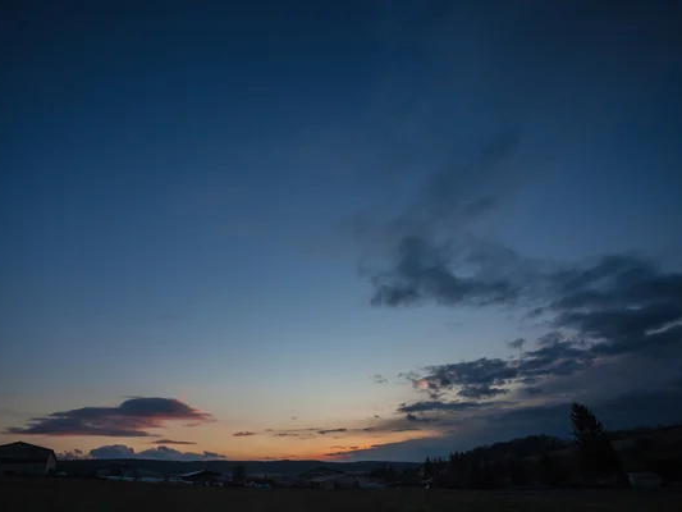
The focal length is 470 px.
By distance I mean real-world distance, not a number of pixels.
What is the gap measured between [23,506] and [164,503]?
1142 cm

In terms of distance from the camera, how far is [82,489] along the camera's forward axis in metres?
45.9

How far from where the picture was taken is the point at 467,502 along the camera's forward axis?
50031 millimetres

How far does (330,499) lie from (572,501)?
27209 millimetres

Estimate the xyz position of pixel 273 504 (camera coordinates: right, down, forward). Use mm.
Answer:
(-6360, 23469, 43767)

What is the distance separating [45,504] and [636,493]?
75.3 metres

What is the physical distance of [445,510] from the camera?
39.3 m

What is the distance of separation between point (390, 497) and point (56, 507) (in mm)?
40945

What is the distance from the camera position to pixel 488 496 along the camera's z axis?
67969mm

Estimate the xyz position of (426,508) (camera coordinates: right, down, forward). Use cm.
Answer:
(737, 2217, 4119)

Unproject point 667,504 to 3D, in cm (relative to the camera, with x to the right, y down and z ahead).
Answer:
(3133, 2427, 4658)

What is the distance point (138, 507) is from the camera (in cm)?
3280

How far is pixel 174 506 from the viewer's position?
35.4 metres

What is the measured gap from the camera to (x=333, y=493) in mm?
76481

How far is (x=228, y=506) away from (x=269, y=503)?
6646 mm

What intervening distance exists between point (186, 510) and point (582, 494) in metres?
59.4

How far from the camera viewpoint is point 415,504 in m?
45.6

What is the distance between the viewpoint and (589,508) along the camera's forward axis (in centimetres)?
4324
